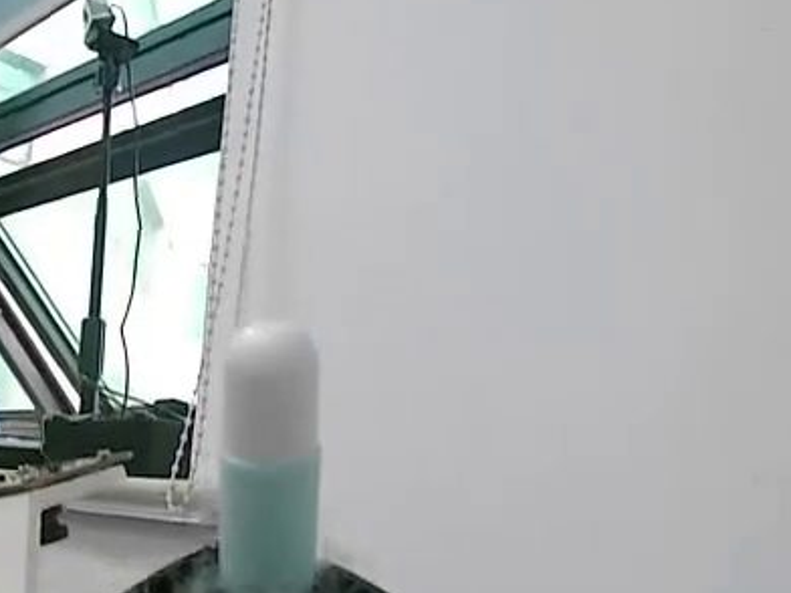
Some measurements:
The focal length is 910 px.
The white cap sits 11.5 cm from the camera.
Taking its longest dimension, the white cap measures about 1.8 cm.
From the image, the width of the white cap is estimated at 1.2 cm.
